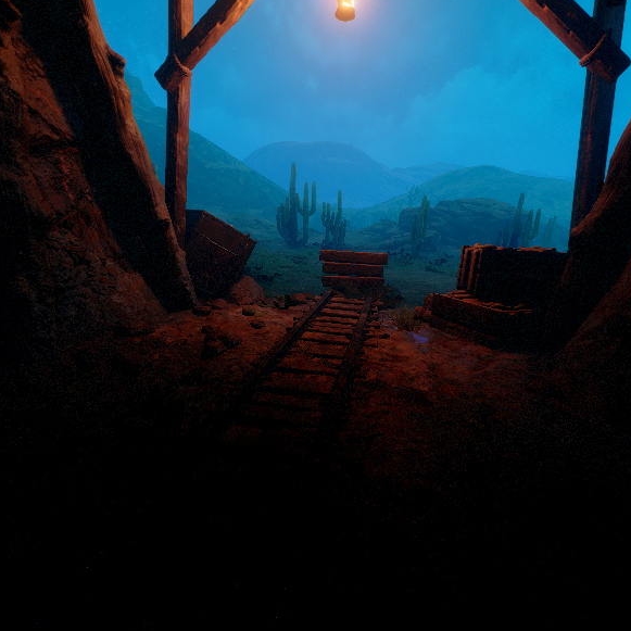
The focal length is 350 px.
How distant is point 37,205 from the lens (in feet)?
8.76

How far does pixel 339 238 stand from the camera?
939 inches

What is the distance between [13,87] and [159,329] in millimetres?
2161

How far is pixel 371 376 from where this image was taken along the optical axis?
3093 mm

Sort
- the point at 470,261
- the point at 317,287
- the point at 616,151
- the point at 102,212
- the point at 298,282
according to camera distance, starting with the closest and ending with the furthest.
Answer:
the point at 616,151, the point at 102,212, the point at 470,261, the point at 317,287, the point at 298,282

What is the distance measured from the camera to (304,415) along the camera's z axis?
243 cm

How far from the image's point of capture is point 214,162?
192 feet

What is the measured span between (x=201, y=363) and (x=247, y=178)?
58.3 m

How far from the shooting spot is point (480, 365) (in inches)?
133

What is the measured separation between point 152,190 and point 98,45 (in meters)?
1.25

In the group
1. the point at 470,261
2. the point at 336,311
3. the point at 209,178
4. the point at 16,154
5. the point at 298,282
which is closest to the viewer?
the point at 16,154

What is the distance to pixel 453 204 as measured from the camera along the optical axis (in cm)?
3457

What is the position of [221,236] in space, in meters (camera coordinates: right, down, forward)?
(-1.53, -1.28, 5.75)

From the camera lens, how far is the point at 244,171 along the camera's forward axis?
194ft

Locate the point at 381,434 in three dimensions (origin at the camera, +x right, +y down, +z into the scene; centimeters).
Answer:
(44, 79, 226)

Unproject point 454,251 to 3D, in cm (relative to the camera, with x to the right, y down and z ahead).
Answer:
(1110, -505, 2738)

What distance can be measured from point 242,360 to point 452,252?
87.1 feet

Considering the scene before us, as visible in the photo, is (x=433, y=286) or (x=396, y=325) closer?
(x=396, y=325)

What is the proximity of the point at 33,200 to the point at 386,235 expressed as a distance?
105 ft

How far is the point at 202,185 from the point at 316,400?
5438cm

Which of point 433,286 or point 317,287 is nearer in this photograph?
point 317,287

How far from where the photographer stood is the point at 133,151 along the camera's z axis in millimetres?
3644

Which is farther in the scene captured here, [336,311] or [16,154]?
[336,311]
